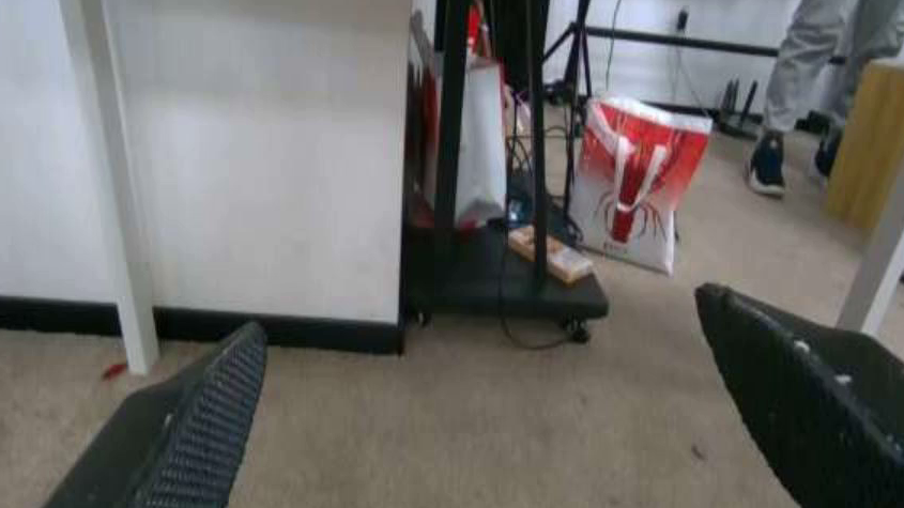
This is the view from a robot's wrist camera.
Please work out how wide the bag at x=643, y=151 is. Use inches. 10.0 in
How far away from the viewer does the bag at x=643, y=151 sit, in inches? 49.7 in
